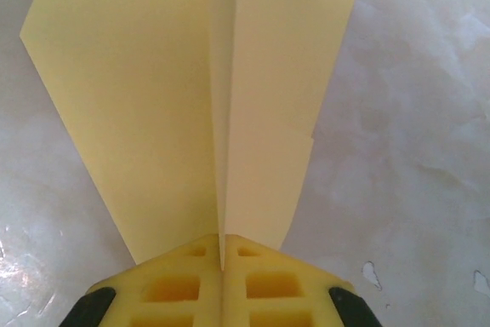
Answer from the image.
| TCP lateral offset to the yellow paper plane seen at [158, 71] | Left: 0.019 meters. |
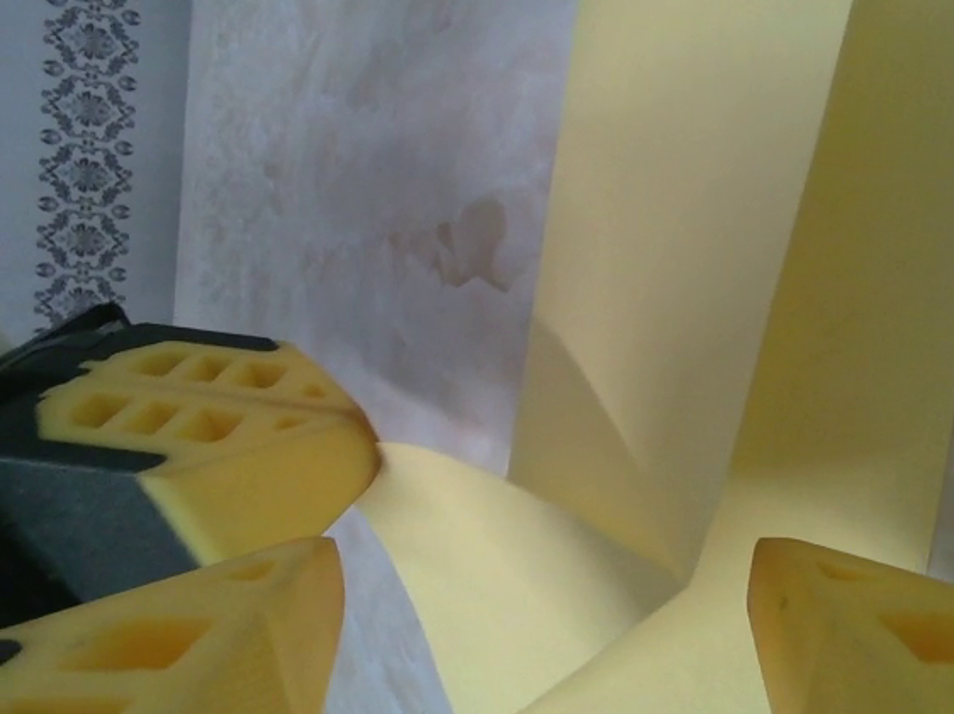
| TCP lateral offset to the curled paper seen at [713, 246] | Right: 0.033 meters. |
